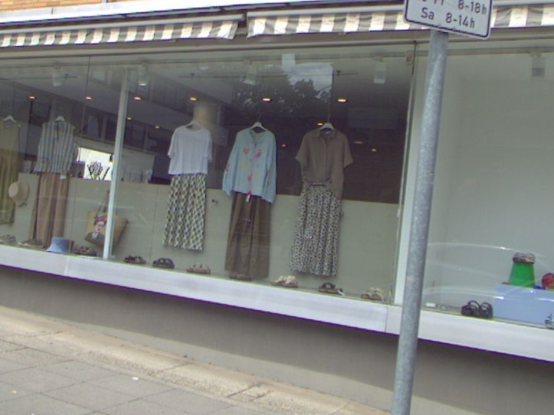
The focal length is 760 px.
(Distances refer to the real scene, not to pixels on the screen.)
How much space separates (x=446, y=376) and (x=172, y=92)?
4761mm

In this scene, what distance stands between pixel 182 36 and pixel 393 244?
2571 mm

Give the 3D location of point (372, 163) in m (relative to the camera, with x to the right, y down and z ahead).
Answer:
(1.97, -0.91, 16.47)

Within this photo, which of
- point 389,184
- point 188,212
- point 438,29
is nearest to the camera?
point 438,29

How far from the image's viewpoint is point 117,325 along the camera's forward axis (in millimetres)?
7336

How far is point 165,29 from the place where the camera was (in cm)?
660

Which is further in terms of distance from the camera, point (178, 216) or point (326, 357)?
point (178, 216)

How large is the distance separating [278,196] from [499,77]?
2.21m

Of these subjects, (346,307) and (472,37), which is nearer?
(472,37)

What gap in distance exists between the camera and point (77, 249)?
8434mm

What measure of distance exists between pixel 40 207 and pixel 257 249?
2.84 meters

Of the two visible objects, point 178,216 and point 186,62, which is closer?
point 186,62

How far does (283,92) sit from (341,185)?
1.80m

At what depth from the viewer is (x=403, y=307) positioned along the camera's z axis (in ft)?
20.7

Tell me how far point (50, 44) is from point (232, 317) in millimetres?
3067

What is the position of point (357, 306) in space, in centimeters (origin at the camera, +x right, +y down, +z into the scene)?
(61, 75, 604)

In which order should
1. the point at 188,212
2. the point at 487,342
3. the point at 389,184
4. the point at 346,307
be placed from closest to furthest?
1. the point at 487,342
2. the point at 346,307
3. the point at 188,212
4. the point at 389,184

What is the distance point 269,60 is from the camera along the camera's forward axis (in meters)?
6.78

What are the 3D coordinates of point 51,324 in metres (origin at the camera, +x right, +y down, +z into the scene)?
(-2.33, 1.16, 7.58)

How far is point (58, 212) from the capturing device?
8509 mm

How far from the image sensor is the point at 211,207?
7734mm

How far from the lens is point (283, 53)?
22.0ft

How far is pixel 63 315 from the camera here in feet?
25.1
